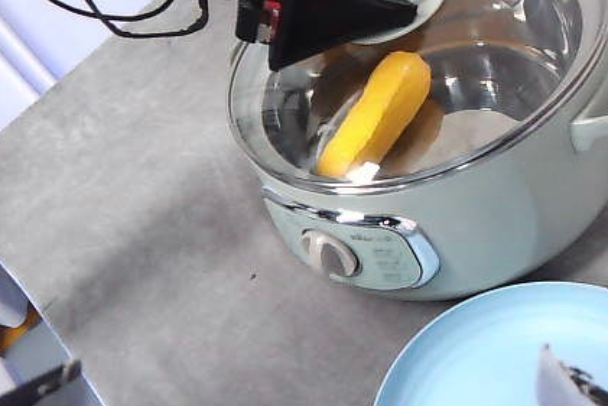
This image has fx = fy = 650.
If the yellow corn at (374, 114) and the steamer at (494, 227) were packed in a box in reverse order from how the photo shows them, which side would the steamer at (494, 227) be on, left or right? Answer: left
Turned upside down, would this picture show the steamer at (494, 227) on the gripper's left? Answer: yes
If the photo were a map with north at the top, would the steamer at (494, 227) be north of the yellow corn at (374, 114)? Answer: no
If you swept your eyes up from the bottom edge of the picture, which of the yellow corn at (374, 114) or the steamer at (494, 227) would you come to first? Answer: the steamer
